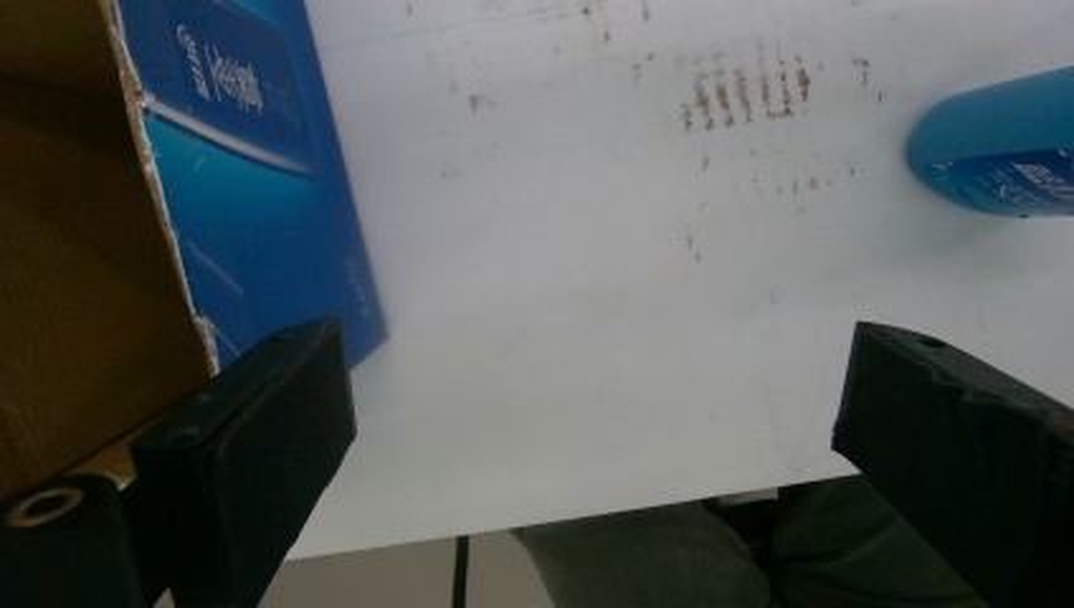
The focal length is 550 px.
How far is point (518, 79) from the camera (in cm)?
30.0
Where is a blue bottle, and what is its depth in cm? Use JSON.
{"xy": [989, 150], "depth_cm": 25.4}
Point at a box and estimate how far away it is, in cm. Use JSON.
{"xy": [181, 231], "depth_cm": 15.4}
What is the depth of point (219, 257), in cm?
17.0
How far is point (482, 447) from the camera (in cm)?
34.0
